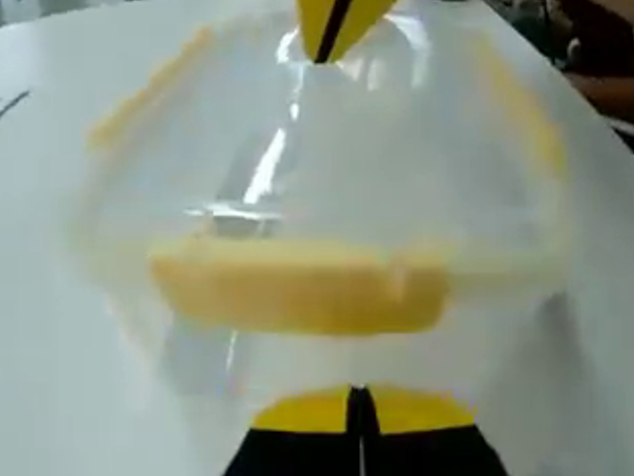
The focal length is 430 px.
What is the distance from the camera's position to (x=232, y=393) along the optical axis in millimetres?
144

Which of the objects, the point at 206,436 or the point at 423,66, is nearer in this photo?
the point at 206,436

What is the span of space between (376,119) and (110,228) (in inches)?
7.44

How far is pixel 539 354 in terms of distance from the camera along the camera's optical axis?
146mm

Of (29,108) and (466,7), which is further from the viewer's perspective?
(466,7)

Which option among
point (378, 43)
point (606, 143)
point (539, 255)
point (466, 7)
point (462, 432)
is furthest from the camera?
point (466, 7)

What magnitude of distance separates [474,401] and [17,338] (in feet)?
0.629

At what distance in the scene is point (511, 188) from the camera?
0.225 metres

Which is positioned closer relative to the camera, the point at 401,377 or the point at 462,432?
the point at 462,432

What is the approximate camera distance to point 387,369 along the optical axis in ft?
0.491

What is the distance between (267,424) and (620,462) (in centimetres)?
12.3

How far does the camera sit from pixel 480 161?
246mm

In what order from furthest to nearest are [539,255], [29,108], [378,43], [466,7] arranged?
[466,7] → [378,43] → [29,108] → [539,255]

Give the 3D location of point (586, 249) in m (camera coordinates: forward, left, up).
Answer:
(0.185, -0.134, -0.009)

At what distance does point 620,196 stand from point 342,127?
0.619ft

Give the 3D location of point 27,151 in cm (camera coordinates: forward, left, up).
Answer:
(28.2, 23.5, 6.0)

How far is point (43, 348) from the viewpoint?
15.5 cm

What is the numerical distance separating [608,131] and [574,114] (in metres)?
0.033

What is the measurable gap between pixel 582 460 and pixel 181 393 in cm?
14.2

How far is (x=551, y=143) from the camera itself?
0.852ft

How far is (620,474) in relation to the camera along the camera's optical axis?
103 millimetres

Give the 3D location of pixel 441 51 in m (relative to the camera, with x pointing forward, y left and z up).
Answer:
(0.400, -0.128, 0.191)

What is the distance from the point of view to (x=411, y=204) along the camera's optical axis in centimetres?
21.8
